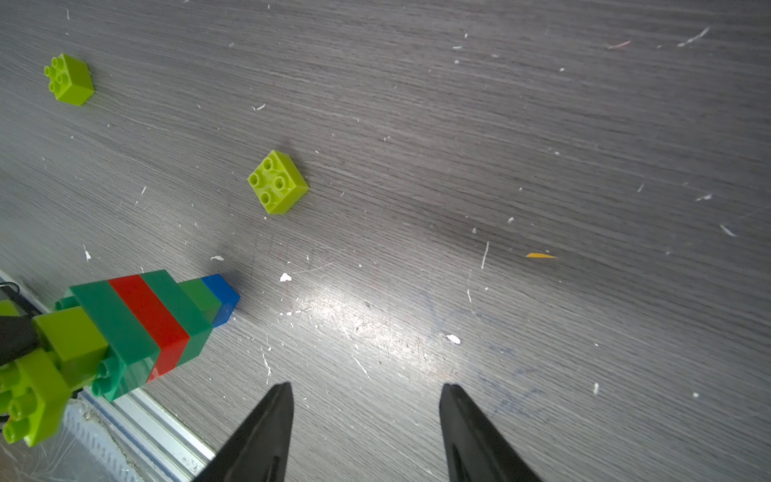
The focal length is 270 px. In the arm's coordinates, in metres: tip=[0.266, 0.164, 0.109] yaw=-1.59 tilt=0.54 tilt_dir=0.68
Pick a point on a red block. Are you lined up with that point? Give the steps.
Red block: at (170, 335)
Where the gripper would land: (426, 313)
Offset right in the image ≈ -0.158 m
Offset up in the image ≈ -0.012 m
Image right, in the arm's axes = (cos(yaw), sin(yaw)) = (cos(-1.59), sin(-1.59)) = (-0.019, -1.000)
Image up, in the arm's axes = (-sin(yaw), cos(yaw)) = (1.000, -0.019)
Move = offset right × image right + offset up × image up = -0.158 × (-0.019, -1.000) + (-0.012) × (1.000, -0.019) = (-0.009, 0.158) m
Goal = tip + move = (0.266, 0.164) + (-0.009, 0.158) = (0.257, 0.322) m
Distance to move = √((-0.009)² + 0.158²) = 0.158 m
Lined up (within 0.02 m)? 0.158 ≥ 0.02, so no
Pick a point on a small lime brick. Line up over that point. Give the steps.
Small lime brick: at (279, 186)
Where the gripper would land: (426, 313)
Offset right in the image ≈ -0.106 m
Offset up in the image ≈ 0.084 m
Image right, in the arm's axes = (cos(yaw), sin(yaw)) = (cos(-1.59), sin(-1.59)) = (-0.019, -1.000)
Image up, in the arm's axes = (-sin(yaw), cos(yaw)) = (1.000, -0.019)
Move = offset right × image right + offset up × image up = -0.106 × (-0.019, -1.000) + 0.084 × (1.000, -0.019) = (0.086, 0.104) m
Goal = tip + move = (0.266, 0.164) + (0.086, 0.104) = (0.352, 0.268) m
Distance to move = √(0.086² + 0.104²) = 0.135 m
Lined up before moving (within 0.02 m)? 0.135 ≥ 0.02, so no
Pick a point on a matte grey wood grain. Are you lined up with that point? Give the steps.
Matte grey wood grain: at (534, 139)
Where the gripper would land: (426, 313)
Offset right in the image ≈ 0.062 m
Offset up in the image ≈ 0.105 m
Image right, in the arm's axes = (cos(yaw), sin(yaw)) = (cos(-1.59), sin(-1.59)) = (-0.019, -1.000)
Image up, in the arm's axes = (-sin(yaw), cos(yaw)) = (1.000, -0.019)
Move = offset right × image right + offset up × image up = 0.062 × (-0.019, -1.000) + 0.105 × (1.000, -0.019) = (0.104, -0.064) m
Goal = tip + move = (0.266, 0.164) + (0.104, -0.064) = (0.370, 0.100) m
Distance to move = √(0.104² + (-0.064)²) = 0.122 m
Lined up (within 0.02 m)? 0.122 ≥ 0.02, so no
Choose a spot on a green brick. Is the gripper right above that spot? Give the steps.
Green brick: at (159, 280)
Where the gripper would land: (426, 313)
Offset right in the image ≈ -0.189 m
Offset up in the image ≈ 0.018 m
Image right, in the arm's axes = (cos(yaw), sin(yaw)) = (cos(-1.59), sin(-1.59)) = (-0.019, -1.000)
Image up, in the arm's axes = (-sin(yaw), cos(yaw)) = (1.000, -0.019)
Move = offset right × image right + offset up × image up = -0.189 × (-0.019, -1.000) + 0.018 × (1.000, -0.019) = (0.022, 0.189) m
Goal = tip + move = (0.266, 0.164) + (0.022, 0.189) = (0.288, 0.353) m
Distance to move = √(0.022² + 0.189²) = 0.190 m
Lined up (within 0.02 m)? 0.190 ≥ 0.02, so no
